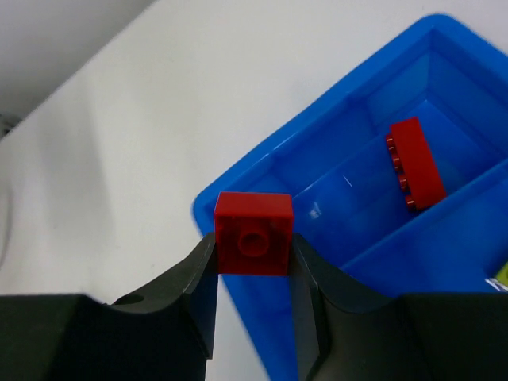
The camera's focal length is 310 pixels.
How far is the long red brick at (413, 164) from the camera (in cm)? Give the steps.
Actual span ≈ 2.6 cm
Edge pixels: (395, 171), (432, 158)
Span in the image = √((432 - 395)² + (171 - 158)²) = 39 px
Distance from the camera = focal length × actual span / span in the image = 310 × 2.6 / 39 = 20.7 cm
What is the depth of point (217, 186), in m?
0.22
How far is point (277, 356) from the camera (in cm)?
17.0
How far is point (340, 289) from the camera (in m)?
0.08
